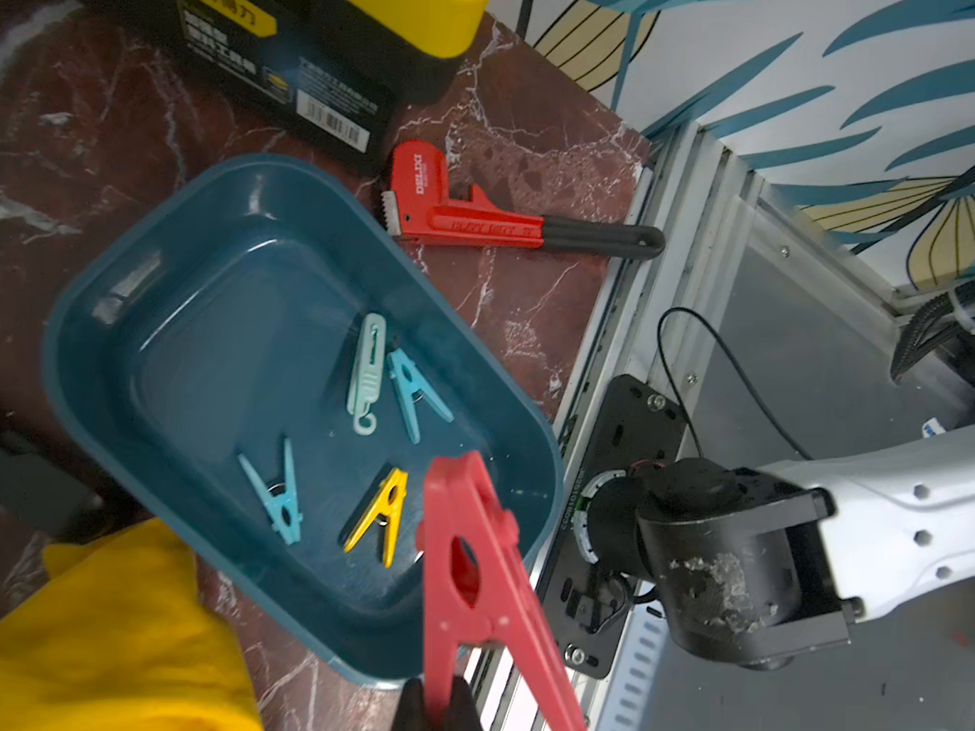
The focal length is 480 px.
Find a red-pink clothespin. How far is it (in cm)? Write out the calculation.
Location: (481, 602)
Edge pixels: (424, 643), (539, 603)
Size in pixels = sqrt((539 - 424)^2 + (643 - 603)^2) = 122 px
Actual size ≈ 2.1 cm
Depth = focal length * actual size / size in pixels = 480 * 2.1 / 122 = 8.3 cm
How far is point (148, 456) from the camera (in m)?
0.241
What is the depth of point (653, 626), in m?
0.363
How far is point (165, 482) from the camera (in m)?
0.232
